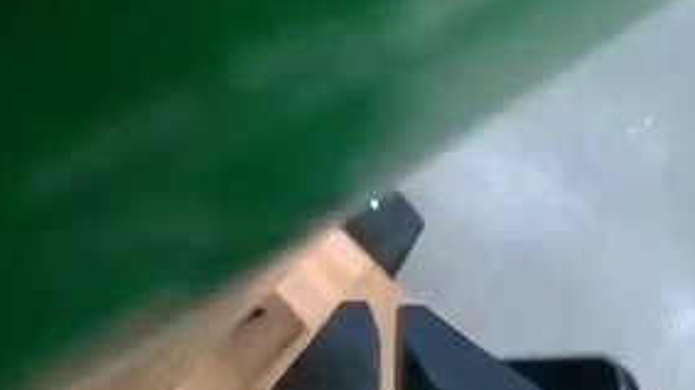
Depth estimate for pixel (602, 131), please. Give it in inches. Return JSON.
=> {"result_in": 55.0}
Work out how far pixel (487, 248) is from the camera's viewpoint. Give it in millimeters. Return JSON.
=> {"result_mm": 1282}
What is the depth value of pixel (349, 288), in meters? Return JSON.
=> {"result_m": 0.137}
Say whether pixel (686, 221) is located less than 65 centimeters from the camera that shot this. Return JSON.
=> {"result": false}
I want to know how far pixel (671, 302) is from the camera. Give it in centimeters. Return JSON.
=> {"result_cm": 136.1}
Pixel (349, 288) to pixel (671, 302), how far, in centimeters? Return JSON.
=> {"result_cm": 135.1}
